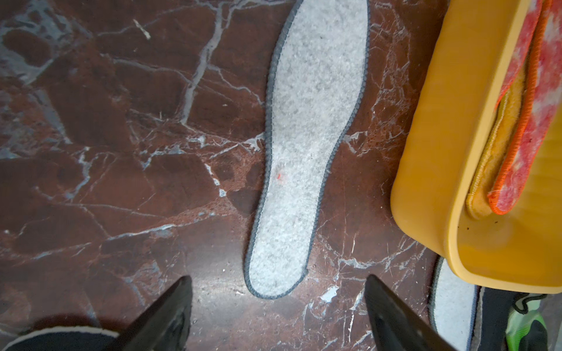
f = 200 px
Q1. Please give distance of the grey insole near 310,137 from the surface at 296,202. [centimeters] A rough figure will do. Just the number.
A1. 5

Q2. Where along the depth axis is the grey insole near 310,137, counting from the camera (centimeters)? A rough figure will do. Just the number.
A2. 16

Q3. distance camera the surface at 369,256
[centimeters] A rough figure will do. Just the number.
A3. 21

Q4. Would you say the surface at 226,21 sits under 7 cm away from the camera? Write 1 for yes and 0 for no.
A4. 0

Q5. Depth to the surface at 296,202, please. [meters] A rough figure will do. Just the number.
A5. 0.17

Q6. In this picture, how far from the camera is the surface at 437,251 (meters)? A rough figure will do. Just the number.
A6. 0.15

